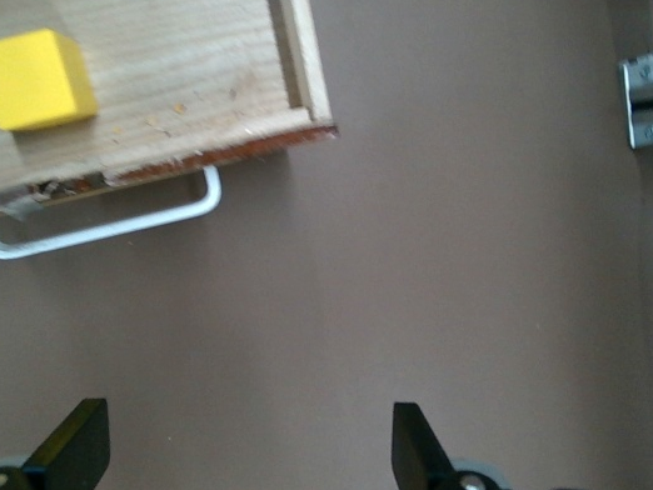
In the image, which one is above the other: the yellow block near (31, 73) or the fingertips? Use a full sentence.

In the image, the yellow block near (31, 73) is above the fingertips.

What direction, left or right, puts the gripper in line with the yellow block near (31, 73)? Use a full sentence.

From the hand's current position, the yellow block near (31, 73) is to the left.

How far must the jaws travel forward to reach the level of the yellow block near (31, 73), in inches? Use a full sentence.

Ignoring sideways offset, the yellow block near (31, 73) is ahead of the fingertips along the approach axis by 5.4 in.

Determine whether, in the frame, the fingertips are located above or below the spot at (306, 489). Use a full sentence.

The fingertips appear above the spot at (306, 489) in the frame.

